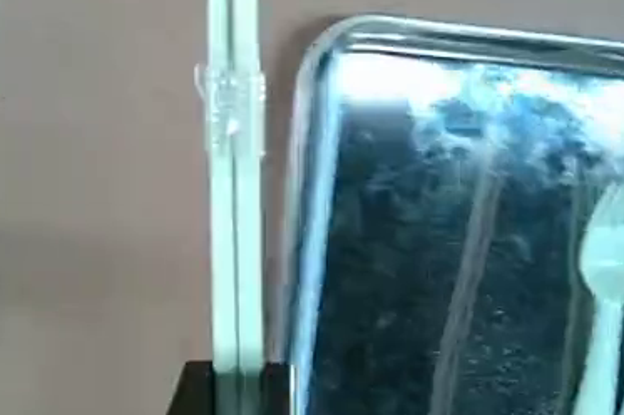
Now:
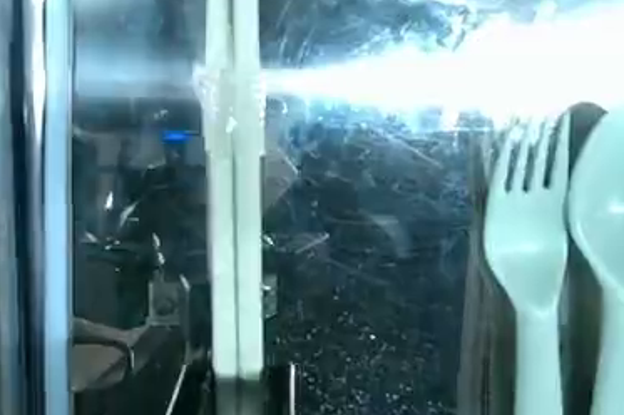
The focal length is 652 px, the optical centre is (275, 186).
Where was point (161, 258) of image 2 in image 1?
[377, 254]
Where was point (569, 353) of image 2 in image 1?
out of view
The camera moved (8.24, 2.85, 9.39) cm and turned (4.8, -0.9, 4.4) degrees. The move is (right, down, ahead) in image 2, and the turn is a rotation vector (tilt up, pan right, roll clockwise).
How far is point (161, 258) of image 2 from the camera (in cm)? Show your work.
Match in image 1: (377, 254)
Lens distortion: small
With the camera's turn undone = (377, 254) rotated by (-4.8, 0.9, -4.4) degrees = (396, 301)
Shift in x = 396 − 161 = 235 px
Pixels from centre = 396 − 275 = 121 px
Depth = (focal length × move right − pixels from centre × move ahead) / shift = (652 × 8.24 − 121 × 9.39) / 235 = (5372.48 − 1136.19) / 235 = 4236.29 / 235 = 18.0 cm
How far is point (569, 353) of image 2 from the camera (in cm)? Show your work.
Match in image 1: out of view, so can't triangulate
Depth ≈ 19.3 cm
